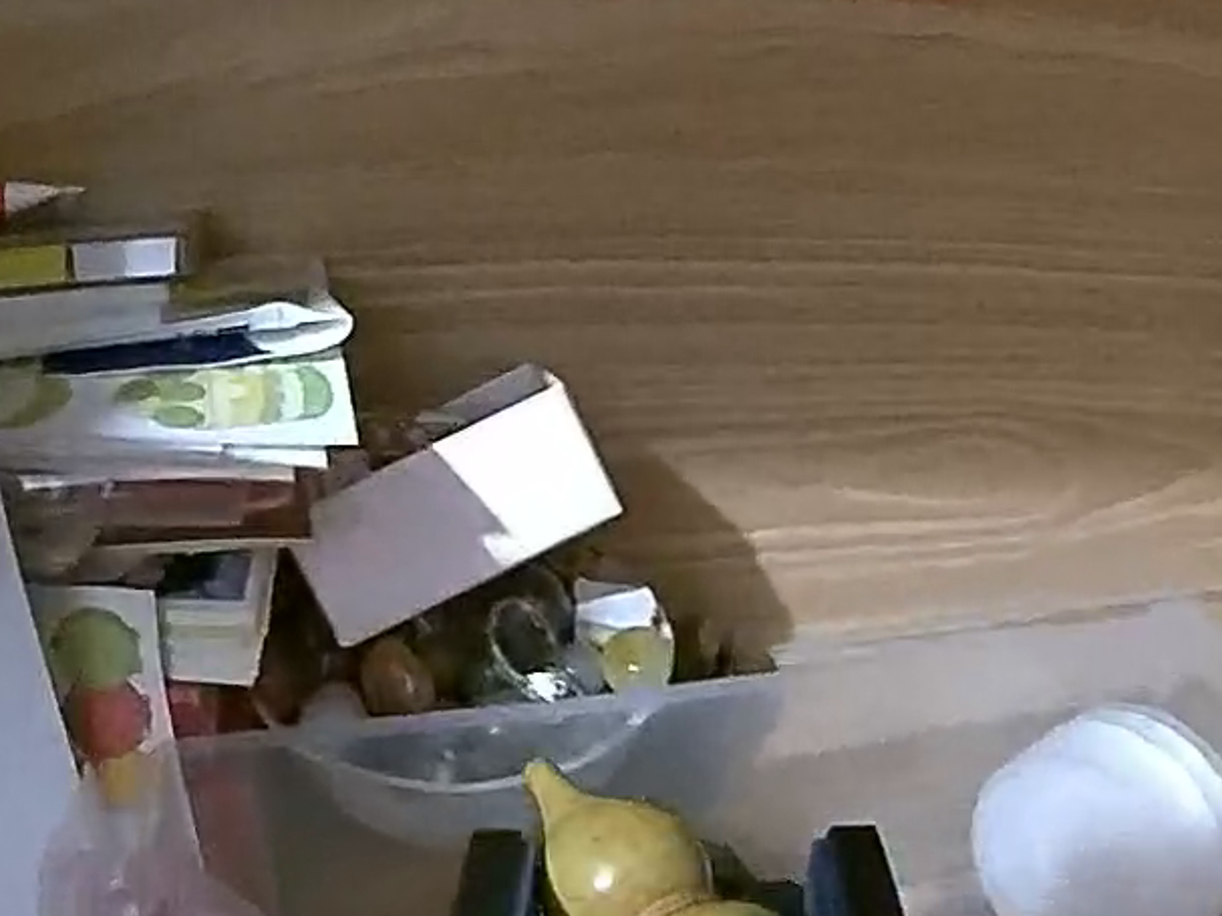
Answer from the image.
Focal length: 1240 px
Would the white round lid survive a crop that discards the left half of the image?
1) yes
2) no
1) yes
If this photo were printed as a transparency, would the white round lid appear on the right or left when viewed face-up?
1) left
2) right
2) right
